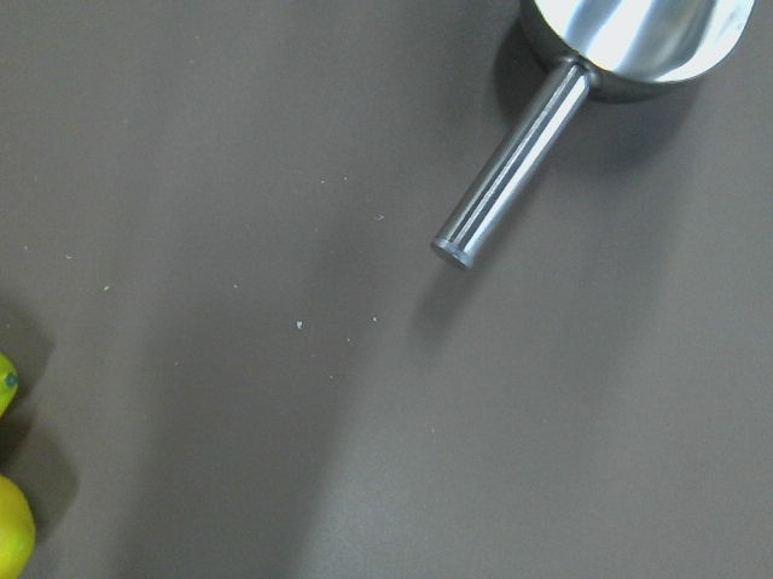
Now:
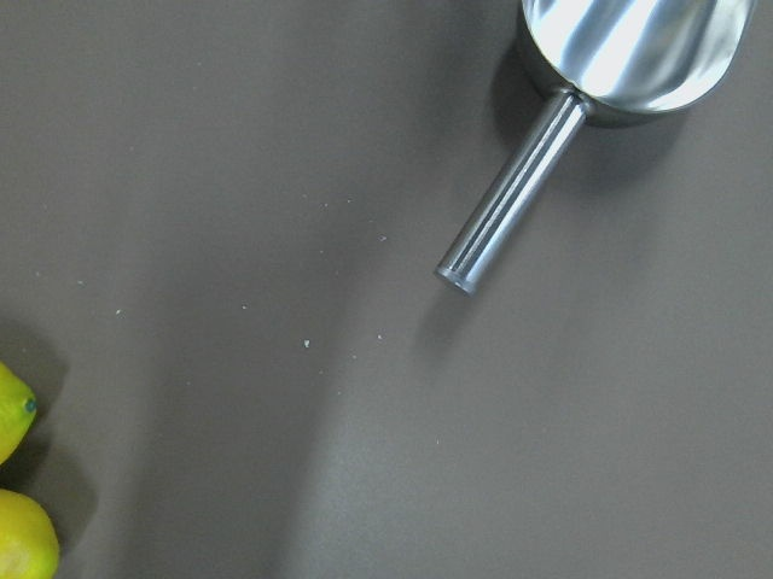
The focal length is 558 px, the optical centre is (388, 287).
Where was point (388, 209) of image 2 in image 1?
[386, 187]
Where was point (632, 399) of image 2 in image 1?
[637, 390]
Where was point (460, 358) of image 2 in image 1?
[458, 343]
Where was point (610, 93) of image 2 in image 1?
[617, 67]
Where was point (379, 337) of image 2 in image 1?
[374, 319]
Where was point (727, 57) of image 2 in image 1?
[738, 29]
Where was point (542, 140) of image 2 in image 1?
[545, 110]
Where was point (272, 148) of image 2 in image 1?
[268, 123]
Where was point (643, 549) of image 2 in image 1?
[648, 549]
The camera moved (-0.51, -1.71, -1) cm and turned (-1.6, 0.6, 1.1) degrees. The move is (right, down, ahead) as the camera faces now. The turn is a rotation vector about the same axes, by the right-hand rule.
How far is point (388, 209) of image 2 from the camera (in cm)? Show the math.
In image 1: (386, 187)
Lens distortion: small
With the camera's turn undone = (386, 187) rotated by (1.6, -0.6, -1.1) degrees = (378, 171)
Shift in y = 171 - 209 = -38 px
Pixels from centre = 171 - 287 = -116 px
Depth = (focal length · move down - pixels from centre · move ahead) / shift = (558 · (-1.71) - (-116) · (-1)) / (-38) = (-954.18 - 116) / (-38) = -1070.18 / (-38) = 28.2 cm
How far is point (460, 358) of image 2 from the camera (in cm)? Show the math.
In image 1: (458, 343)
Lens distortion: small
With the camera's turn undone = (458, 343) rotated by (1.6, -0.6, -1.1) degrees = (453, 326)
Shift in y = 326 - 358 = -32 px
Pixels from centre = 326 - 287 = 39 px
Depth = (focal length · move down - pixels from centre · move ahead) / shift = (558 · (-1.71) - 39 · (-1)) / (-32) = (-954.18 - (-39)) / (-32) = -915.18 / (-32) = 28.6 cm
